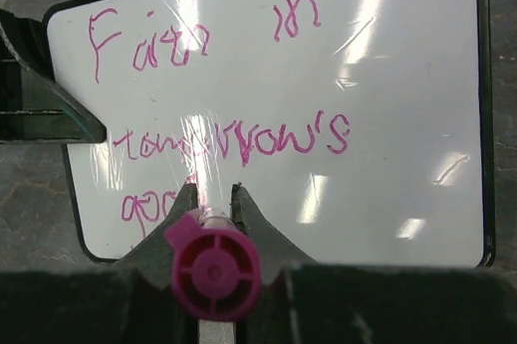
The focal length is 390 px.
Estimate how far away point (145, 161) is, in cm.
28.6
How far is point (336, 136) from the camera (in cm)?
23.5
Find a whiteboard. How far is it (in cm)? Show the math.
Pixel: (311, 73)
Edges: (78, 100), (488, 87)
Span in pixels = √((488 - 78)² + (100 - 87)²) = 410 px
Physical span ≈ 26.2 cm
Depth = focal length · physical span / span in pixels = 390 · 26.2 / 410 = 24.9 cm
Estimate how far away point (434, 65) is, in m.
0.20
